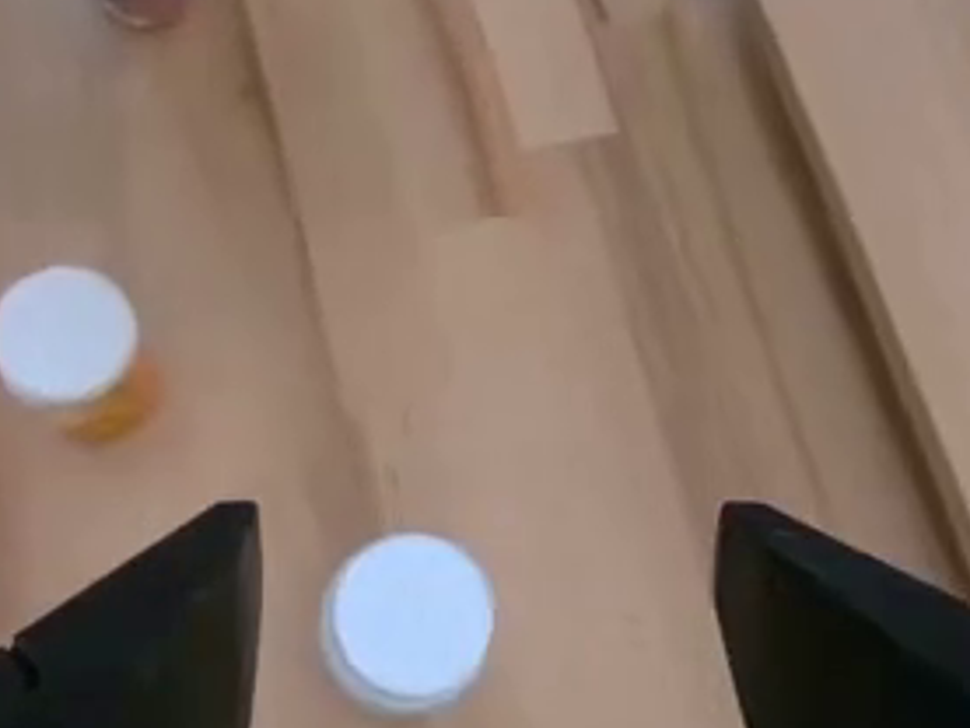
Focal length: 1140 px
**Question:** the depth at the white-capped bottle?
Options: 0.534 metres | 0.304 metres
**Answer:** 0.304 metres

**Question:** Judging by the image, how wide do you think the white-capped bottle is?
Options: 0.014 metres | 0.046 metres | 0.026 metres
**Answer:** 0.046 metres

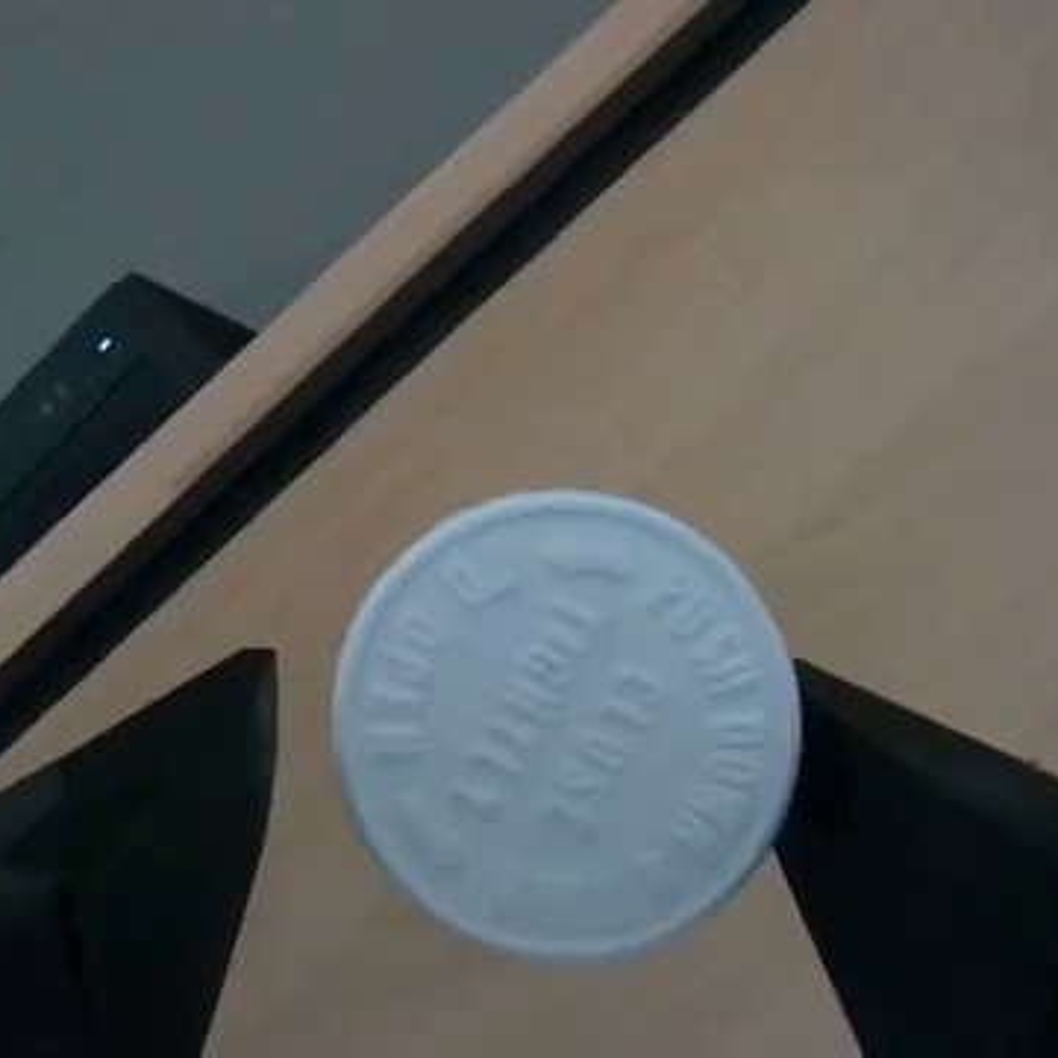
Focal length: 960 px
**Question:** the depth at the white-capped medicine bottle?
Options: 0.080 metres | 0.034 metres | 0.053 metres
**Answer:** 0.080 metres

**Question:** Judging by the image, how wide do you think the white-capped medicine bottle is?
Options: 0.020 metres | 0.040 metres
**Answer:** 0.040 metres

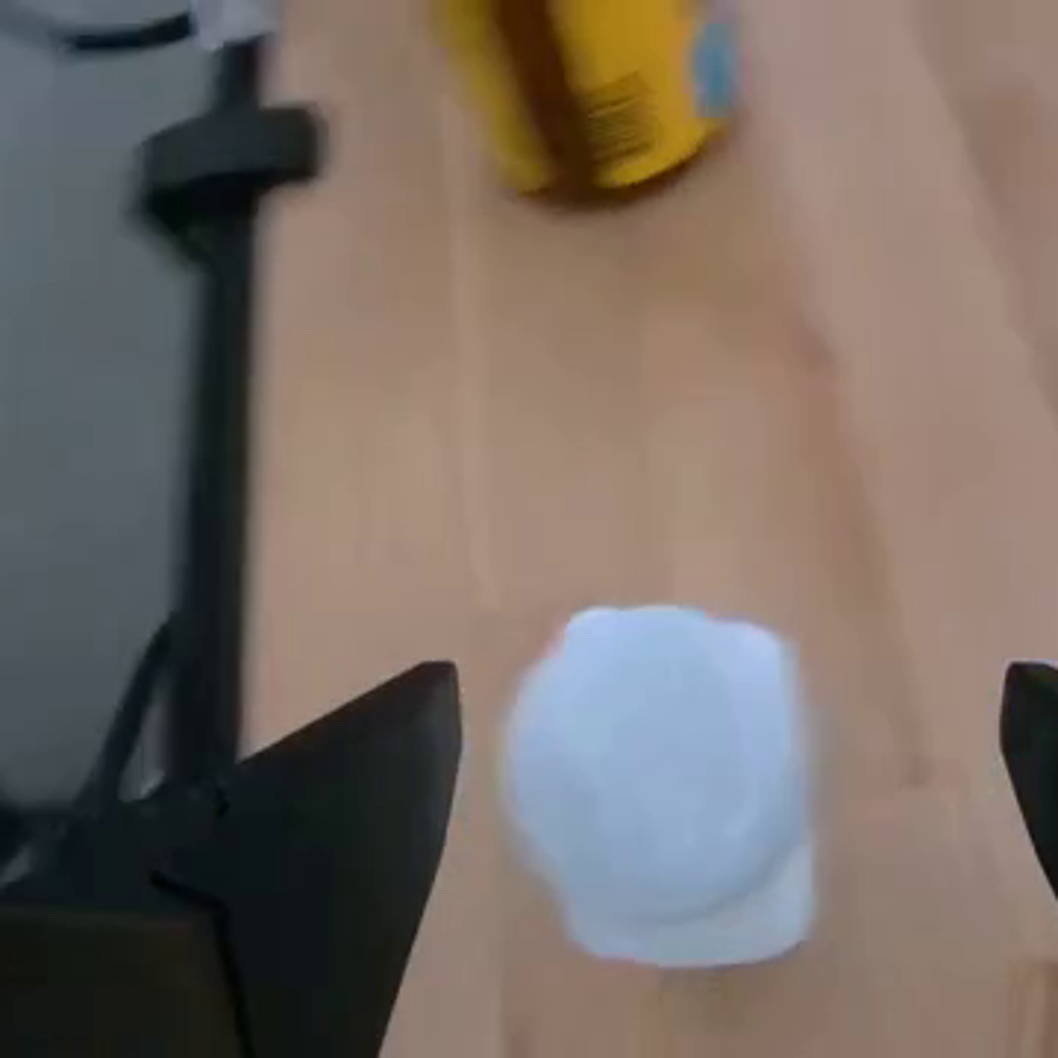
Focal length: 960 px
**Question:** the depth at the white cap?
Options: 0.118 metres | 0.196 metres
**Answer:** 0.118 metres

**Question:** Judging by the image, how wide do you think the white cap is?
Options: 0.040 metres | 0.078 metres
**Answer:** 0.040 metres

